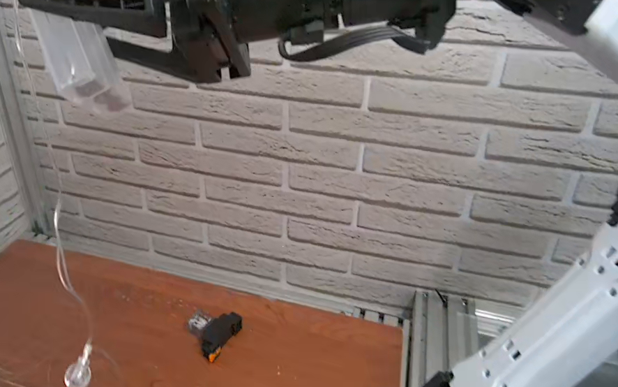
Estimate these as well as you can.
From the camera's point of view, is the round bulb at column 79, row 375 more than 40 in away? nope
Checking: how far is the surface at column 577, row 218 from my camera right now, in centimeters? 66.2 cm
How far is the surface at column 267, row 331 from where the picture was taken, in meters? 0.691 m
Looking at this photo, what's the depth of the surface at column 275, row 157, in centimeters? 72.7 cm
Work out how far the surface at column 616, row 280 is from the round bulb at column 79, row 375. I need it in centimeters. 60.3 cm
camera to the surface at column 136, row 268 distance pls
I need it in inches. 30.9 in
